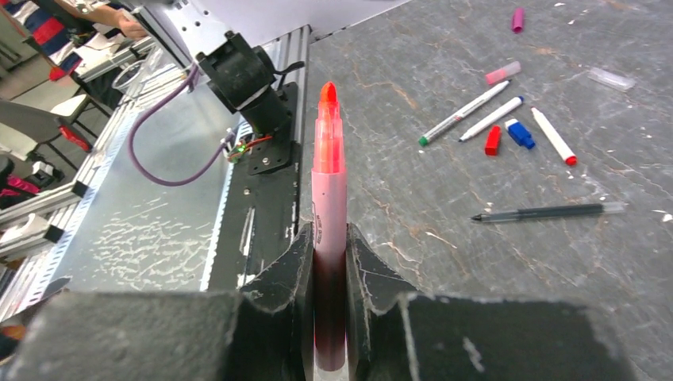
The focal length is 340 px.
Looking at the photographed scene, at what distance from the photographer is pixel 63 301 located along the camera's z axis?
3.4cm

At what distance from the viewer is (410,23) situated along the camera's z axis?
1.898ft

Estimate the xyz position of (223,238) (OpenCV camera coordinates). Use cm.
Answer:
(-14.7, 6.2, 45.4)

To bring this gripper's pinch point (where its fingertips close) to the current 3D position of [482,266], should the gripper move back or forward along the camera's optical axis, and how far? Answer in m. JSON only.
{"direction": "forward", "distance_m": 0.153}

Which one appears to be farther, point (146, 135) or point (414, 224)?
point (146, 135)

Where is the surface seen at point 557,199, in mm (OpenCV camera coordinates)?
(202, 7, 308)

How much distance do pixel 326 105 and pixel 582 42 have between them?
1.465ft

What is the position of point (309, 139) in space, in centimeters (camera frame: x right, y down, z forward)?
(-3.8, -7.7, 50.9)

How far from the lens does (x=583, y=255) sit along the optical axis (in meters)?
0.275

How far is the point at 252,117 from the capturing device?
506 millimetres

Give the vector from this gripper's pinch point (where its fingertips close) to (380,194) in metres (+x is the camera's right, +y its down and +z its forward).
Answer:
(0.054, -0.013, 0.245)

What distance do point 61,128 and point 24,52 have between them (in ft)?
17.844

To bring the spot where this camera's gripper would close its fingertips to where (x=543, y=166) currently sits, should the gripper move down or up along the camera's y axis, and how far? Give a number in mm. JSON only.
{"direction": "up", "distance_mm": 41}

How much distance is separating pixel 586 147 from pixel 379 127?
0.229 metres

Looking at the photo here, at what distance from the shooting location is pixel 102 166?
74.7 centimetres

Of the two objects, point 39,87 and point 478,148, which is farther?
point 39,87

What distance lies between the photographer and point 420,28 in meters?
0.558

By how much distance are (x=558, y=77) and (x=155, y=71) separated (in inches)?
38.51

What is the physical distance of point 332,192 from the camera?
0.346 ft

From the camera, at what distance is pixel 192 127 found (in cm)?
68.0

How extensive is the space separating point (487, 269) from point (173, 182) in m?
0.468

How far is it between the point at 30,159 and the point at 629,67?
12.940ft

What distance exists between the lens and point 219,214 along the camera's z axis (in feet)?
1.594

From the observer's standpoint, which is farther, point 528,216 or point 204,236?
point 204,236

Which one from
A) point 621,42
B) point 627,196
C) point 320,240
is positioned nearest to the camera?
point 320,240

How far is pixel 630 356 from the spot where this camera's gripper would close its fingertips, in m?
0.236

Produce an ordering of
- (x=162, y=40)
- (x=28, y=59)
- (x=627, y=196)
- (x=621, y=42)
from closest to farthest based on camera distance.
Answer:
(x=627, y=196) → (x=621, y=42) → (x=162, y=40) → (x=28, y=59)
